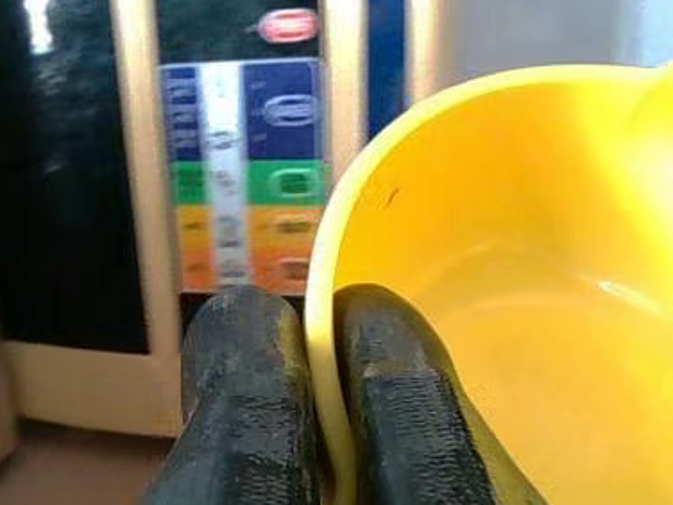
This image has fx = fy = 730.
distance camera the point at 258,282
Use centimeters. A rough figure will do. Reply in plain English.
It's about 32 centimeters away.
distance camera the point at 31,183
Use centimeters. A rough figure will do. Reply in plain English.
It's about 32 centimeters away.
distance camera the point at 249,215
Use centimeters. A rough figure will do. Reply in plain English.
It's about 31 centimeters away.
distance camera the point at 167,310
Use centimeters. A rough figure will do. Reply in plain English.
It's about 33 centimeters away.
